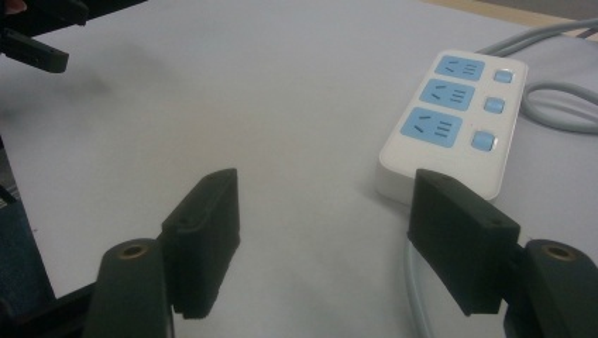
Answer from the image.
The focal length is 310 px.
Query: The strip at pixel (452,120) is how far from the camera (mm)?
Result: Measured from the camera, the strip at pixel (452,120) is 210 mm away.
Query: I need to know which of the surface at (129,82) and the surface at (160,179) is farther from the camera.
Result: Between the surface at (129,82) and the surface at (160,179), the greater distance from the camera belongs to the surface at (129,82).
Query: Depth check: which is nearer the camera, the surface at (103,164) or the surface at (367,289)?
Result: Comparing how far the surface at (103,164) and the surface at (367,289) are from the camera, the nearer is the surface at (367,289).
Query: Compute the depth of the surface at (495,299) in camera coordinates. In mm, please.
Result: The depth at the surface at (495,299) is 71 mm.
